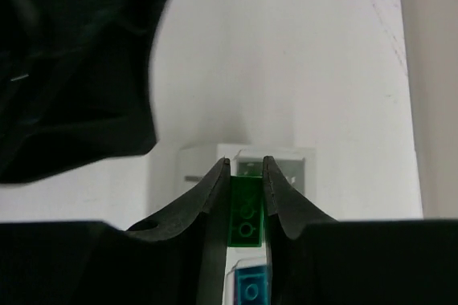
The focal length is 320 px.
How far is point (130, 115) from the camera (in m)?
0.133
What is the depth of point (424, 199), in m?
0.609
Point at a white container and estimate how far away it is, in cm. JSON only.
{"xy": [202, 161], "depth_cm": 30.1}
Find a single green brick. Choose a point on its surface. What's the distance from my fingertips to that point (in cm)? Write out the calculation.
Where the fingertips would meet: at (247, 164), depth: about 14.9 cm
Single green brick: at (247, 214), depth: about 13.9 cm
Ahead = object depth - fingertip depth = 13.9 - 14.9 = -1.0 cm
Right of the fingertips: about 0.0 cm
Down from the fingertips: about 2.1 cm
Straight-line distance = sqrt(ahead^2 + right^2 + down^2) = sqrt((-1.0)^2 + 0.0^2 + 2.1^2) = 2.3 cm
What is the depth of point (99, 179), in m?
0.336
